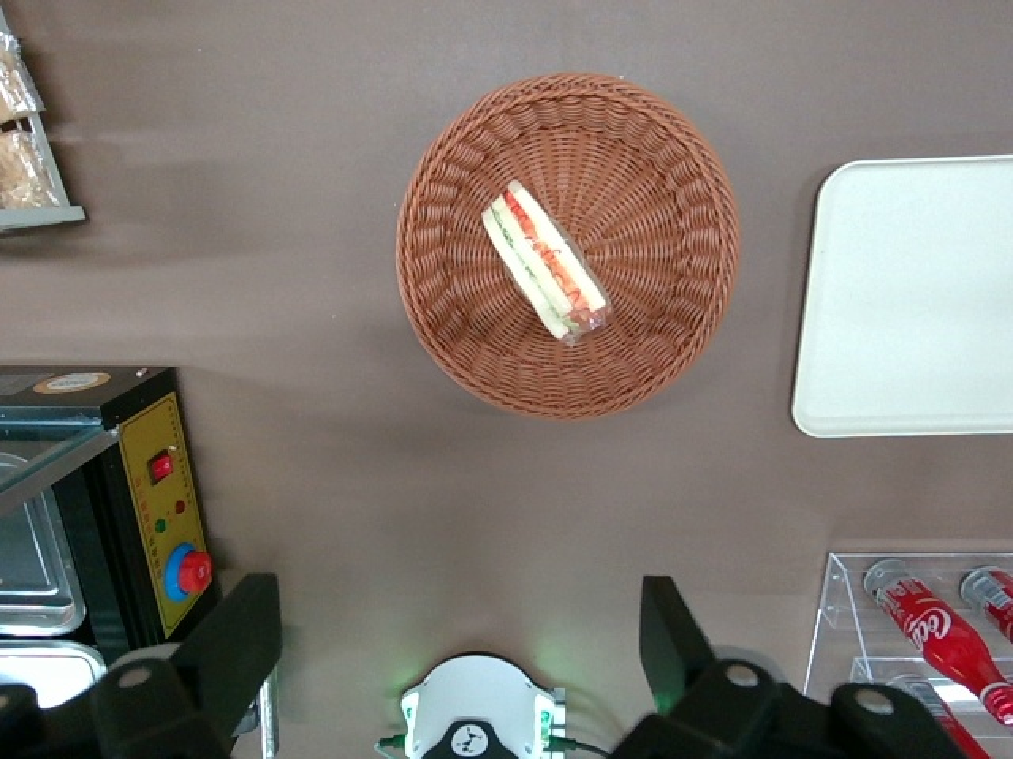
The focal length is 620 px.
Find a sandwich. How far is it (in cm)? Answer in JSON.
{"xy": [543, 260], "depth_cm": 49.1}
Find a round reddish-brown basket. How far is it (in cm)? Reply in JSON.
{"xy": [459, 334], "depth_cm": 58.2}
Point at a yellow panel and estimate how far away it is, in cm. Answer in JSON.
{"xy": [143, 505], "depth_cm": 56.9}
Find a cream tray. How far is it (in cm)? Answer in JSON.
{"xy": [910, 301], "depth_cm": 58.3}
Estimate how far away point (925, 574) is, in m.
0.68
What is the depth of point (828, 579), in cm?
68.8
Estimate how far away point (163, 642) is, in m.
0.60
